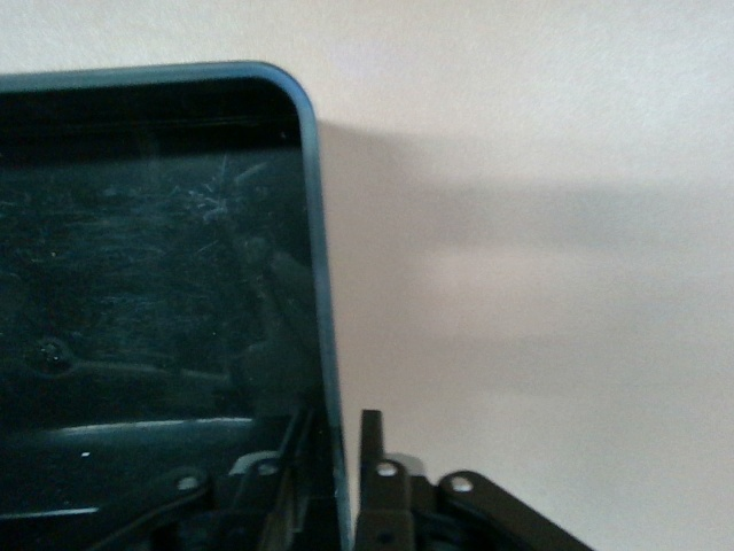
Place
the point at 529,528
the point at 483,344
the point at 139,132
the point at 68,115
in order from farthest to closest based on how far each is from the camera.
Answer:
the point at 483,344, the point at 139,132, the point at 68,115, the point at 529,528

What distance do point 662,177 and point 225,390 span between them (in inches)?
9.04

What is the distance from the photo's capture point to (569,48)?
0.19m

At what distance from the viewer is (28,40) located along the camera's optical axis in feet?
0.60

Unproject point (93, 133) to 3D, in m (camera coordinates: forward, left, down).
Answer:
(0.180, 0.113, -0.059)

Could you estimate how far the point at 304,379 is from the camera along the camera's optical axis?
0.710 feet

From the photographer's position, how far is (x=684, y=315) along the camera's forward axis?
22.4cm

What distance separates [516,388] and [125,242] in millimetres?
205

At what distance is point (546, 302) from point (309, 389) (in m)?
0.12

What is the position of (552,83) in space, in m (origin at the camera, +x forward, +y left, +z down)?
(0.193, -0.080, -0.085)

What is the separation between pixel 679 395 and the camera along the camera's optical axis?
23.6cm

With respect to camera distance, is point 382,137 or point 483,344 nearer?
point 382,137

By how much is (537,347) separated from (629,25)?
0.494 ft

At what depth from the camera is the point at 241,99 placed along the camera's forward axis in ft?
0.43

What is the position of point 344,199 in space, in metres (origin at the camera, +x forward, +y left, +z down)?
(0.205, 0.012, -0.036)

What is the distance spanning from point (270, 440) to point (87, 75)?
170 mm

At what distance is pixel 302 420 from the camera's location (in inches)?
5.85

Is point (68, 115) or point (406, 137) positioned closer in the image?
point (68, 115)

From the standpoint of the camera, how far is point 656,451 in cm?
24.5

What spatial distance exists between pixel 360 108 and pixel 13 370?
21.0 centimetres

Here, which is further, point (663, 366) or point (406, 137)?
point (663, 366)

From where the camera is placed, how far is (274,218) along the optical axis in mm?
197

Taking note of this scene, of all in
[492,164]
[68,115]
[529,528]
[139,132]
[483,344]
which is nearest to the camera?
[529,528]
